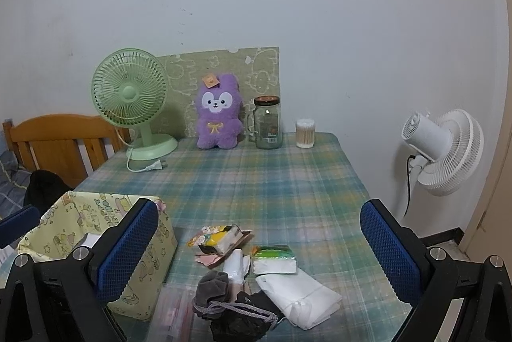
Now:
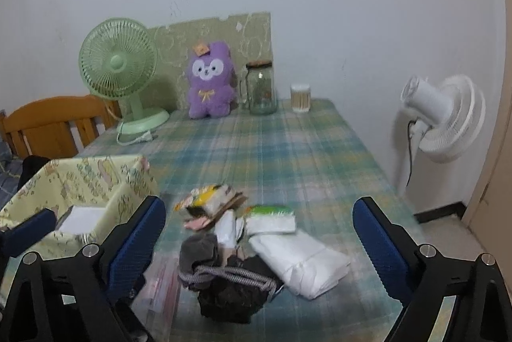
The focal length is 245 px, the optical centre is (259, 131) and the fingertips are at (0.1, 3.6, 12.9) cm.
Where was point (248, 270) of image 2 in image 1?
[254, 306]
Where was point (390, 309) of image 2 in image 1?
[374, 339]
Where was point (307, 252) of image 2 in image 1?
[305, 291]
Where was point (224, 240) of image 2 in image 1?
[233, 276]
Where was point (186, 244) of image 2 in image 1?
[202, 282]
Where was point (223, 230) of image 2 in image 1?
[232, 267]
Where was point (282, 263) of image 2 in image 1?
[283, 300]
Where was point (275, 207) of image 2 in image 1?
[279, 251]
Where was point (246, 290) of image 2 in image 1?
[252, 322]
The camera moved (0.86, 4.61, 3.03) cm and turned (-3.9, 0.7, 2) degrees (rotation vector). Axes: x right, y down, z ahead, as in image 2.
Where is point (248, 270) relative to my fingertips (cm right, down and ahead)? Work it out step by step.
In image 1: (254, 306)
Lens distortion: too large to triangulate
Depth by eye: about 20.0 cm
Right of the camera: about -1.0 cm
Down from the camera: about 12.9 cm
Offset = (right, down, depth) - fingertips = (-1.0, 12.9, 20.0) - (0.1, 3.6, 12.9) = (-1.1, 9.3, 7.1) cm
Between the fingers? no
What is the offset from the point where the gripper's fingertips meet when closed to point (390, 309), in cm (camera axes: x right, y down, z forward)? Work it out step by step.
In image 1: (374, 339)
Lens distortion: too large to triangulate
Depth by eye: about 16.3 cm
Right of the camera: about 12.6 cm
Down from the camera: about 17.2 cm
Offset = (right, down, depth) - fingertips = (12.6, 17.2, 16.3) - (0.1, 3.6, 12.9) = (12.5, 13.6, 3.4) cm
Between the fingers? no
